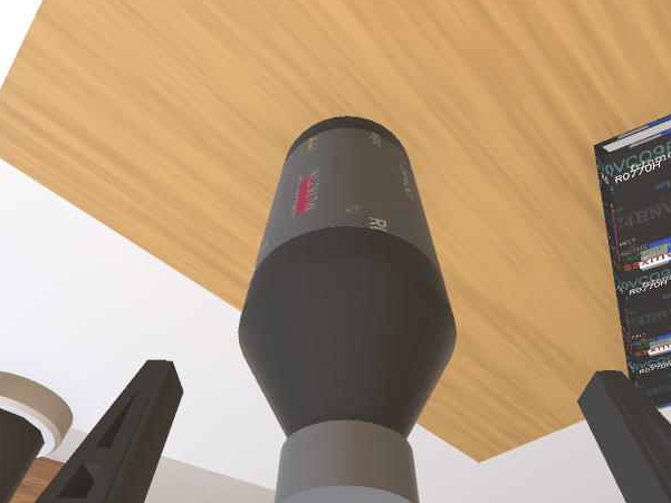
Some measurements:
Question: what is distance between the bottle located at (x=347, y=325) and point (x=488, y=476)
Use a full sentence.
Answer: The bottle located at (x=347, y=325) and point (x=488, y=476) sit about 0.368 metres from each other.

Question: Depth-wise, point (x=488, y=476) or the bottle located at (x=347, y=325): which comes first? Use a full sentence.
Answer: In the comparison between point (x=488, y=476) and the bottle located at (x=347, y=325), the closer to the camera is the bottle located at (x=347, y=325).

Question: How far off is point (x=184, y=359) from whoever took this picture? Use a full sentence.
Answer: Point (x=184, y=359) lies at roughly 0.292 metres from the camera.

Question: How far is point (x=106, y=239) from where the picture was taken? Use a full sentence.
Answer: The distance between the lens and point (x=106, y=239) is 0.232 metres.

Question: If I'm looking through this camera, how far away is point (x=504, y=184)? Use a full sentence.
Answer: The distance from the camera to point (x=504, y=184) is 0.206 metres.

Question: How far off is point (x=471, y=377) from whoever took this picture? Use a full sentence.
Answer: Point (x=471, y=377) has a depth from the camera of 0.296 metres.

